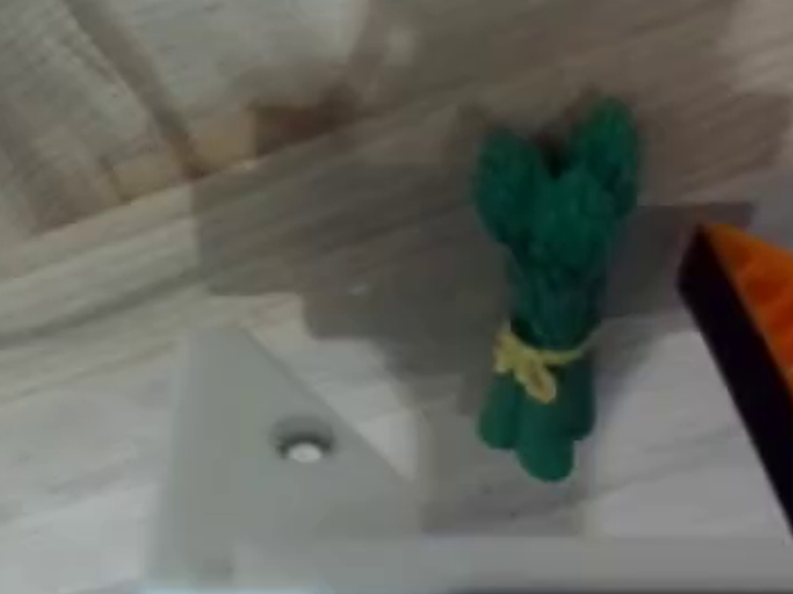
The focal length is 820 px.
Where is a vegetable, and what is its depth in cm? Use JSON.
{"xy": [545, 299], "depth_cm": 17.1}
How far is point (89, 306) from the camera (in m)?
0.204
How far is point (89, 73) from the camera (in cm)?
17.1
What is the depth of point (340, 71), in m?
0.173
